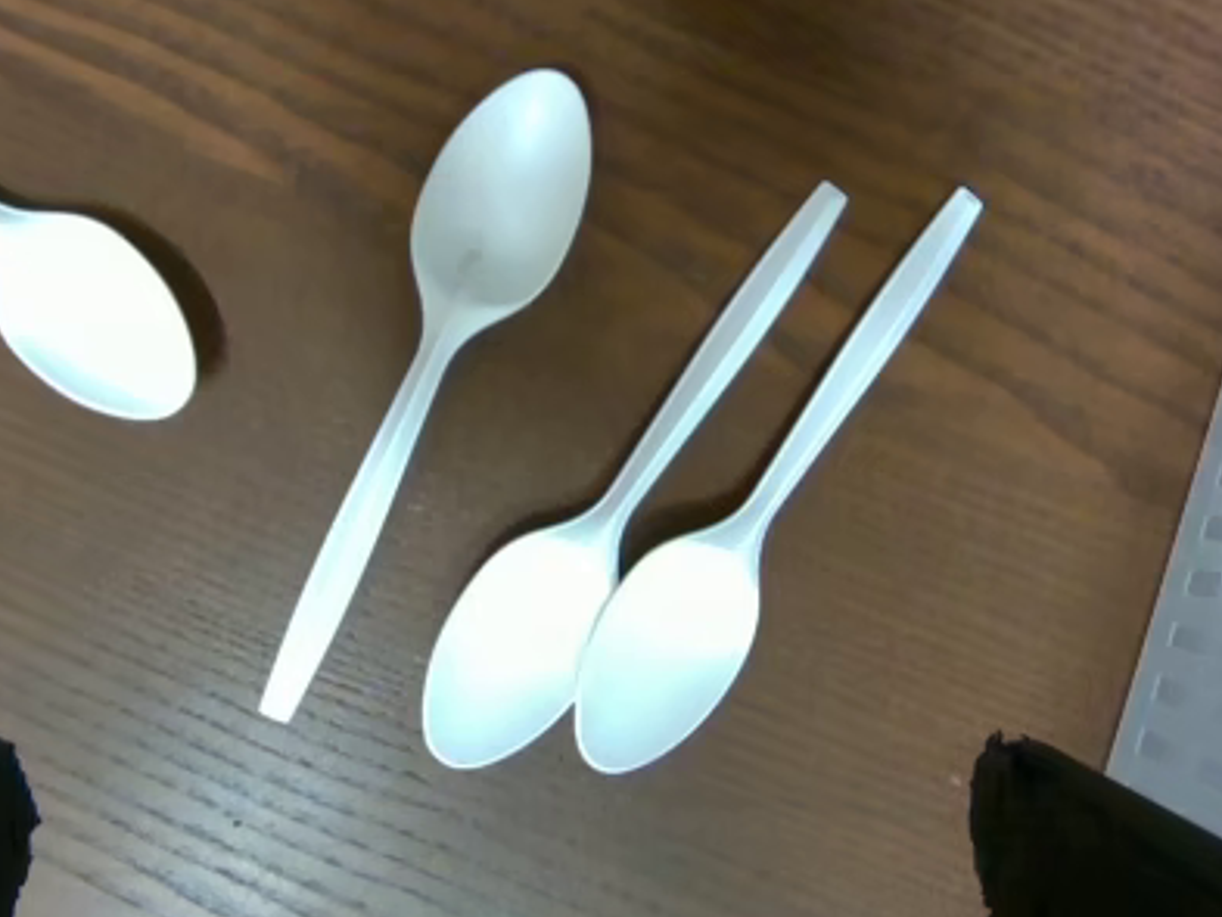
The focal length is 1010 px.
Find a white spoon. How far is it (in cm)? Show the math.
Location: (679, 620)
Endpoints: (596, 765), (892, 272)
Span in the image = sqrt((892 - 596)**2 + (765 - 272)**2) = 575 px
Real span ~ 14.0 cm
Distance = focal length * real span / span in the image = 1010 * 14.0 / 575 = 24.6 cm
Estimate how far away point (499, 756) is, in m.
0.235
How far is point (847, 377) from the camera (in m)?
0.250
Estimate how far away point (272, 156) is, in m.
0.249
